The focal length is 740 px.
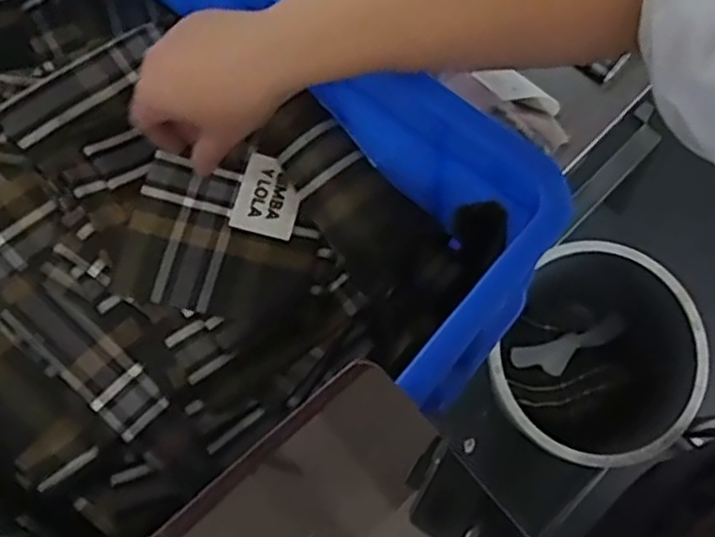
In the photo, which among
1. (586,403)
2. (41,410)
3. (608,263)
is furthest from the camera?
(586,403)

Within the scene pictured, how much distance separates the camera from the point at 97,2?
1.929 ft

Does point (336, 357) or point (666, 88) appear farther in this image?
point (336, 357)

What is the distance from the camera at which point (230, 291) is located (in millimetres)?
495

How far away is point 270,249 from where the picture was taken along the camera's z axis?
50.6 cm

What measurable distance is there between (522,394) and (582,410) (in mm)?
85

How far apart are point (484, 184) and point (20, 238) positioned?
293mm

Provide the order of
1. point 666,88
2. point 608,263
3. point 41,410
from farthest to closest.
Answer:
point 608,263, point 41,410, point 666,88

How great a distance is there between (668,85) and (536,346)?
0.81 meters

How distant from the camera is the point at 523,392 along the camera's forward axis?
103.4 centimetres

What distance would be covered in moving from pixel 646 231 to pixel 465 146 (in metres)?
0.88

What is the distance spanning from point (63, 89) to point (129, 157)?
0.06m

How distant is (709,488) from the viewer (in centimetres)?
43.9

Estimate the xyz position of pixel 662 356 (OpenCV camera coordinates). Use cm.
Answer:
(44.4, 12.8, 103.9)

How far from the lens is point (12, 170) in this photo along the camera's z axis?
1.661ft

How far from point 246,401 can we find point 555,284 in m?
0.69

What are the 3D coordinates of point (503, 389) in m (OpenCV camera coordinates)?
(0.172, 0.140, 0.860)

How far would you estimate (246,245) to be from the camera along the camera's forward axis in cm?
50.3

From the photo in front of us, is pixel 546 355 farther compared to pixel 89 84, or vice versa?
pixel 546 355

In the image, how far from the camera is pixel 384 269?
0.49m

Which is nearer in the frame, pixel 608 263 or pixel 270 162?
pixel 270 162

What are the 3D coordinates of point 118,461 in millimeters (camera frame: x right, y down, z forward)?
(-142, 115, 482)

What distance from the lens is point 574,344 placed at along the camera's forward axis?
43.28 inches
